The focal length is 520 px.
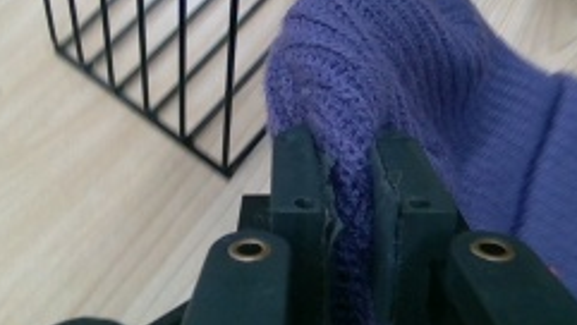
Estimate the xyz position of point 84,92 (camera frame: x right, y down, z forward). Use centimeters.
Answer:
(-12.6, -4.4, 31.9)

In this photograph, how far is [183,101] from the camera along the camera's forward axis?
0.28m

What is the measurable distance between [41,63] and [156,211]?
0.471ft

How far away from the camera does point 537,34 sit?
0.921ft

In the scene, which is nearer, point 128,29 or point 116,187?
point 116,187

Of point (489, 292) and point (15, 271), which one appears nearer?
point (489, 292)

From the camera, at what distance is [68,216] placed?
28.3 cm

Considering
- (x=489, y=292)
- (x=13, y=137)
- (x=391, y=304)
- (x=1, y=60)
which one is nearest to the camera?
(x=489, y=292)

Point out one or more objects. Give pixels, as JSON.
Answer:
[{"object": "beanie", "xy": [415, 53]}]

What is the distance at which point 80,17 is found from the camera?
1.142 feet

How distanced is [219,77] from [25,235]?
0.452ft

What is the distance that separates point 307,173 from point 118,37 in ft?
0.92

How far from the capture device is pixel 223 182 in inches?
10.84

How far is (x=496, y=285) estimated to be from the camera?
0.208 ft

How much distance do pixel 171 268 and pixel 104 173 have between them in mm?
72

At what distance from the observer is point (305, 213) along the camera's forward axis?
0.08m

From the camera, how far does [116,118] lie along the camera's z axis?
12.06 inches

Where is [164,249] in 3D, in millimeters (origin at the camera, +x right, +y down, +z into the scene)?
(-63, 44, 265)
